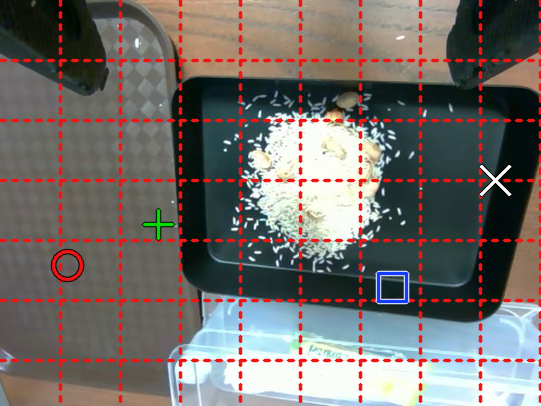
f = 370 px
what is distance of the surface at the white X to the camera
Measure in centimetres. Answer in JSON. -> {"estimate_cm": 29.1}
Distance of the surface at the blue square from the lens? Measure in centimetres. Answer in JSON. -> {"estimate_cm": 33.0}
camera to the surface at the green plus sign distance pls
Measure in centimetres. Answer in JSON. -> {"estimate_cm": 36.4}
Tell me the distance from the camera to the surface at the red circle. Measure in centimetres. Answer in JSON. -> {"estimate_cm": 40.3}
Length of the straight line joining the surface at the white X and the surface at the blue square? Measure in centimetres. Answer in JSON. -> {"estimate_cm": 12.5}
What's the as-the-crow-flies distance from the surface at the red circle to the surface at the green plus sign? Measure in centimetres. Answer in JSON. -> {"estimate_cm": 12.7}
